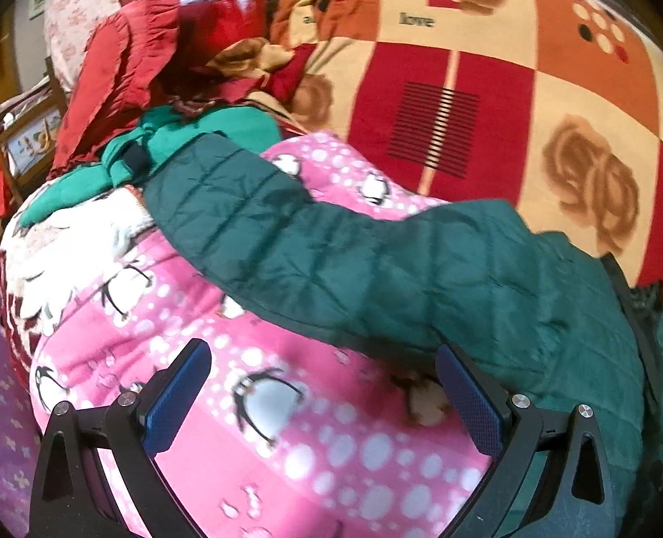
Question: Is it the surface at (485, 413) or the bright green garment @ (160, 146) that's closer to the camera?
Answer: The surface at (485, 413) is nearer.

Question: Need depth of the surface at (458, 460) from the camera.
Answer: The depth is 13.0 centimeters.

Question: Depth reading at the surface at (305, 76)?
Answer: Looks like 38.3 centimeters.

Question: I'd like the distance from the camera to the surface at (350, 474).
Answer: It's roughly 13.5 centimeters from the lens.

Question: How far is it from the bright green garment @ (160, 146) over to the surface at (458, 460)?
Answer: About 41.4 centimeters, straight-line.

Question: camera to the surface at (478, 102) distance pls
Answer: That's 29.6 centimeters.

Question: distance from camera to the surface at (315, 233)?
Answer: Roughly 24.7 centimeters.

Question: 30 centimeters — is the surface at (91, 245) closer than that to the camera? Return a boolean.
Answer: true

